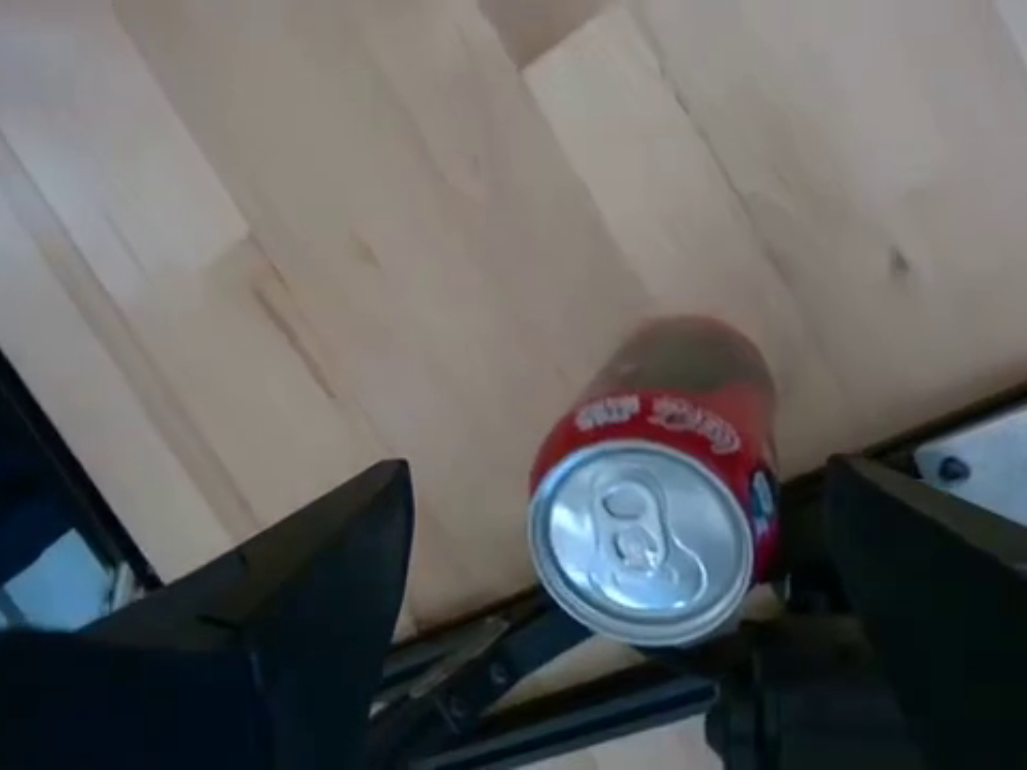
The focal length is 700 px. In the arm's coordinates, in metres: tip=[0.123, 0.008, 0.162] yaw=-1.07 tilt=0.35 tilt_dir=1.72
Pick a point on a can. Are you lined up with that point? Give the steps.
Can: at (655, 460)
Going straight down, the gripper lands at: (683, 399)
Error right in the image ≈ -0.004 m
Error up in the image ≈ -0.011 m
Image right, in the arm's axes = (cos(yaw), sin(yaw)) = (cos(-1.07), sin(-1.07)) = (0.480, -0.877)
Image up, in the arm's axes = (-sin(yaw), cos(yaw)) = (0.877, 0.480)
Move = error right × image right + error up × image up = -0.004 × (0.480, -0.877) + (-0.011) × (0.877, 0.480) = (-0.012, -0.002) m
New position = tip + move = (0.123, 0.008) + (-0.012, -0.002) = (0.111, 0.006) m
Length of the move = √((-0.012)² + (-0.002)²) = 0.012 m
Lined up (within 0.02 m)? 0.012 < 0.02, so yes
